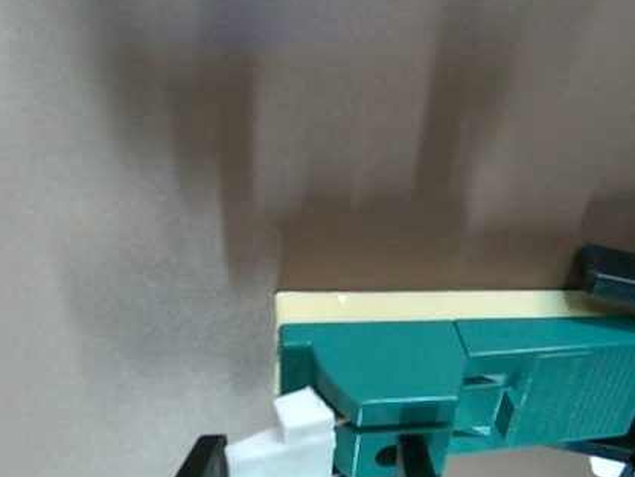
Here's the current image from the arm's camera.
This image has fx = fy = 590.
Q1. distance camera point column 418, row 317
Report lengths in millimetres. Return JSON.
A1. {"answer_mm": 169}

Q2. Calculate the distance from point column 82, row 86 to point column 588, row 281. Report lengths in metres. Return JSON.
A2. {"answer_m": 0.145}

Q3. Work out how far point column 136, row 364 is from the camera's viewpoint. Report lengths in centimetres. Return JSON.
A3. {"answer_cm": 18.4}

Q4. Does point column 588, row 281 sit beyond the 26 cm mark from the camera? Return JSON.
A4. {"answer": false}

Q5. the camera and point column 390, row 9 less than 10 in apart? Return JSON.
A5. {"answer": true}

